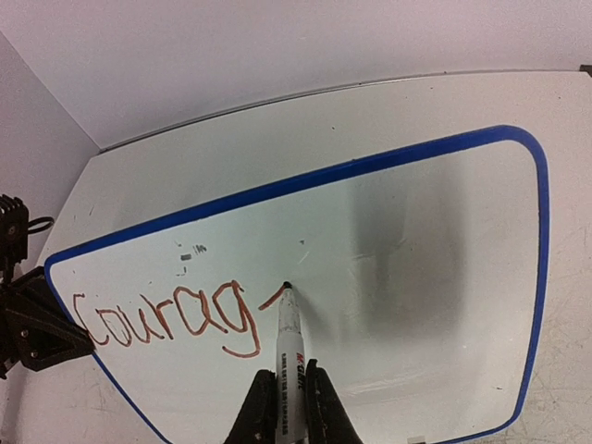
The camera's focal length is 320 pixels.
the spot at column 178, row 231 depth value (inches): 5.5
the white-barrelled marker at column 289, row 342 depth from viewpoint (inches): 4.0
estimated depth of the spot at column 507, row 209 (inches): 4.3
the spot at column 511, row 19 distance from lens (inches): 13.7
